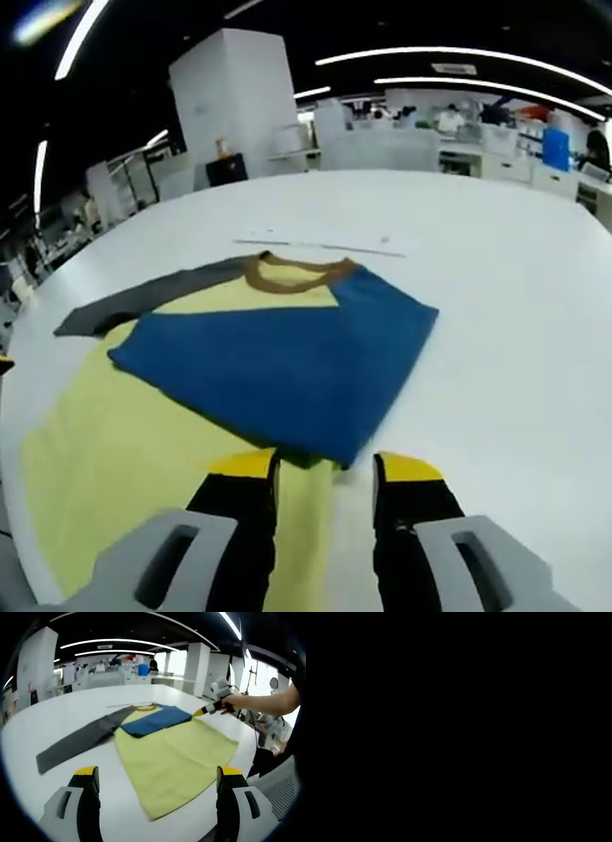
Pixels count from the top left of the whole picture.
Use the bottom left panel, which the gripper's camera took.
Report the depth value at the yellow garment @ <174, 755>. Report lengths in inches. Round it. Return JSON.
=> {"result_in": 10}
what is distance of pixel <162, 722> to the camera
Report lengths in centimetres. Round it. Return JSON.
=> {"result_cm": 37}
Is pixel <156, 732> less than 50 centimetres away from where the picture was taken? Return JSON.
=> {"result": true}
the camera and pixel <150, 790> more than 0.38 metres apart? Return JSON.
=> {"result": false}
